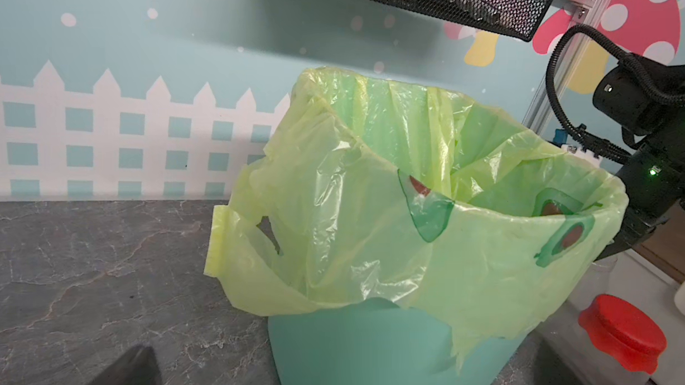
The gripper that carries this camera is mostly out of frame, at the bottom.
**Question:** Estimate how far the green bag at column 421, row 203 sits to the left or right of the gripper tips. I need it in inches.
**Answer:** 1.5 inches right.

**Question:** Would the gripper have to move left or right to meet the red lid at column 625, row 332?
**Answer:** Right.

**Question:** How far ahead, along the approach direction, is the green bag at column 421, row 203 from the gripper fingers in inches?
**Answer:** About 3.5 inches.

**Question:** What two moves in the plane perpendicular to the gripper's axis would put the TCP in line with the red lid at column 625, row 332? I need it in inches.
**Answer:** 10.6 inches right / 8.4 inches down.

